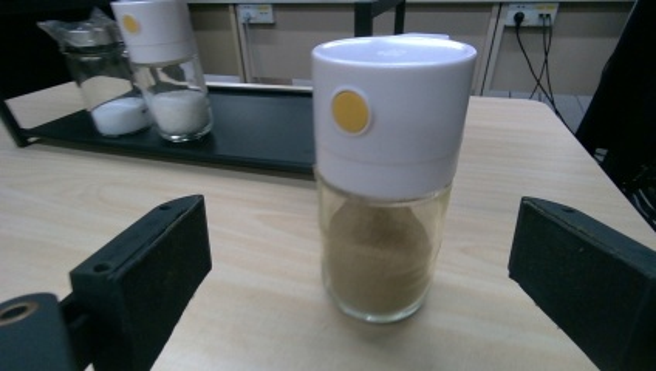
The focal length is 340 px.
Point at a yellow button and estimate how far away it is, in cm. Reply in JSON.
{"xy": [348, 107], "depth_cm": 11.1}
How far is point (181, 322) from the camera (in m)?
0.176
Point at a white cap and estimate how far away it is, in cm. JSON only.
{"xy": [392, 81], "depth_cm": 10.3}
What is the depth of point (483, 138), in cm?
36.6
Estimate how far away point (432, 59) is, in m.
0.106
